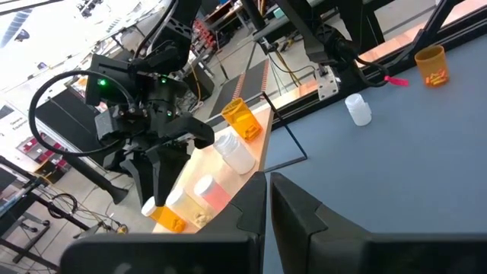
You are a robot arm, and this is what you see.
1. If the photo were rotated 180 degrees, which side of the white bottle at [359, 109] would the pink bottle at [208, 189] be on, right or left?
right
2. Which statement about distance from the camera is false: the pink bottle at [208, 189] is nearer or the white bottle at [359, 109] is nearer?
the white bottle is nearer
3. Does the pink bottle at [208, 189] fail to be nearer the camera than the white bottle at [359, 109]?
no
4. If the image is given a quarter turn counterclockwise, would the pink bottle at [208, 189] end up below or above the white bottle at [359, 109]?
below
